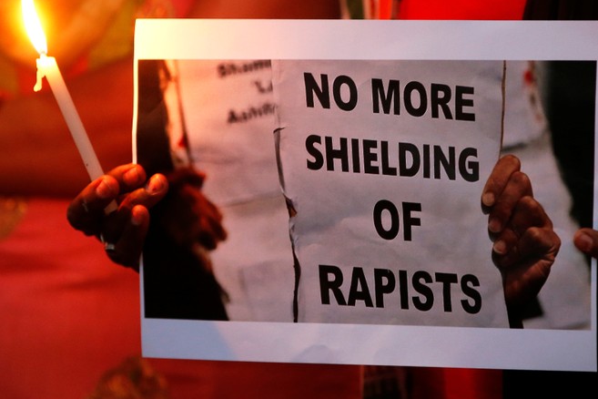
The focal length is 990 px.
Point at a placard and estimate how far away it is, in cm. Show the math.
Location: (353, 191)
Edges: (135, 115), (593, 279)
Size in the image = sqrt((593 - 135)**2 + (279 - 115)**2) = 486 px
Physical size ~ 31.5 cm
Depth = focal length * physical size / size in the image = 990 * 31.5 / 486 = 64.2 cm
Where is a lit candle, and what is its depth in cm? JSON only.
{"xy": [57, 85], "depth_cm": 62.9}
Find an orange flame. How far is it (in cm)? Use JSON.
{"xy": [33, 20], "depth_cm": 63.7}
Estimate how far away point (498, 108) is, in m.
0.631
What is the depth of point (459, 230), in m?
0.638
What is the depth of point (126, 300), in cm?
71.4
